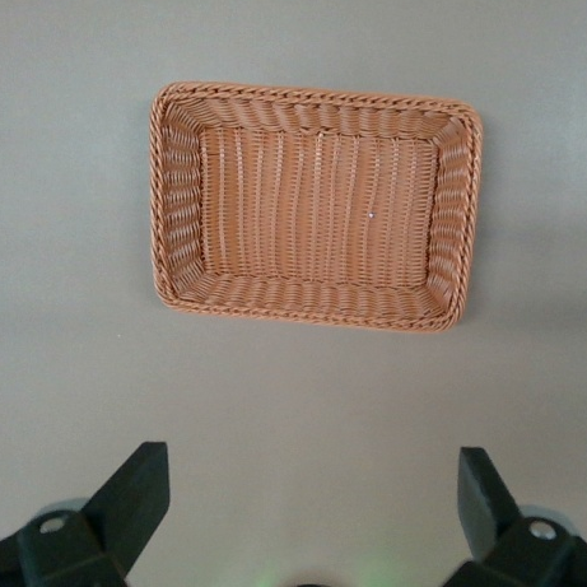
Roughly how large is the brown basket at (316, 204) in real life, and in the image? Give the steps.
Physical size ≈ 34.7 cm
Edge pixels: (151, 194), (476, 219)
Size in the image = √((476 - 151)² + (219 - 194)²) = 326 px
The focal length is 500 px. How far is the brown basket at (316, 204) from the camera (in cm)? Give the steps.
Distance from the camera = focal length × physical size / size in the image = 500 × 34.7 / 326 = 53.2 cm
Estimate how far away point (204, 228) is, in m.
0.591
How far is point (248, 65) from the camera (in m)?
0.552
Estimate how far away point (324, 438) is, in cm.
64.4
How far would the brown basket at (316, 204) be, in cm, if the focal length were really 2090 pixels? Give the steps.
Distance from the camera = focal length × physical size / size in the image = 2090 × 34.7 / 326 = 222.5 cm
